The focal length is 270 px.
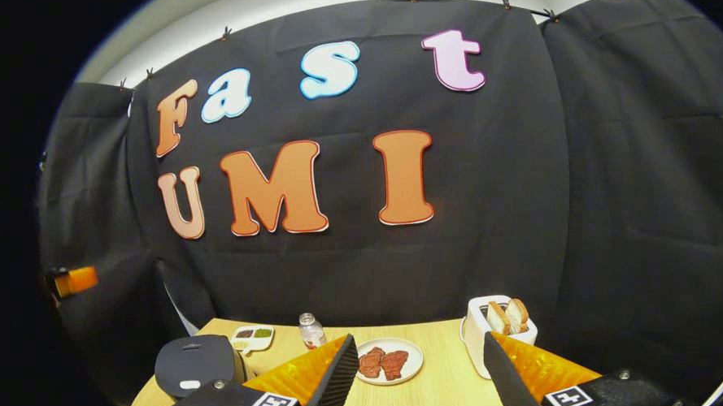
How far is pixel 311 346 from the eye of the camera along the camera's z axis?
569 millimetres

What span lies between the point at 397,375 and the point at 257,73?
1.126m

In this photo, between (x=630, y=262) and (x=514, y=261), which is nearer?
(x=630, y=262)

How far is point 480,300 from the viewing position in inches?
21.75

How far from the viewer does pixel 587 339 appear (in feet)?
1.608

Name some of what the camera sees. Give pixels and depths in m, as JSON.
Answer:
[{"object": "worktop", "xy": [446, 403], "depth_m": 0.374}, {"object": "small bottle", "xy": [311, 330], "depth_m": 0.568}, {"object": "compartment dish", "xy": [252, 338], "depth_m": 0.734}, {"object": "white toaster", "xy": [477, 330], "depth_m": 0.468}]

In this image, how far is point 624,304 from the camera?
38.4 cm

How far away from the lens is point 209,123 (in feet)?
2.631

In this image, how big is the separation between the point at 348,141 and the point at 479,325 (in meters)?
0.651

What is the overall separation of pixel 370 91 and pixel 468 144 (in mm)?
352

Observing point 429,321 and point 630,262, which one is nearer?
point 630,262

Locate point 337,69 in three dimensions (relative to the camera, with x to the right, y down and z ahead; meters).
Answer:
(-0.100, -0.484, 0.733)

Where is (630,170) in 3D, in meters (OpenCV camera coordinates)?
(0.712, -0.127, 0.412)

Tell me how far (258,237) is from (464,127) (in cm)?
78.0

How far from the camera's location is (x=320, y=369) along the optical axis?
3.90 inches

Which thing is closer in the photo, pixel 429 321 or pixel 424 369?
pixel 424 369

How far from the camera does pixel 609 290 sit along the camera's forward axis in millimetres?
457

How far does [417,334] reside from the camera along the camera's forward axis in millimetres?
684
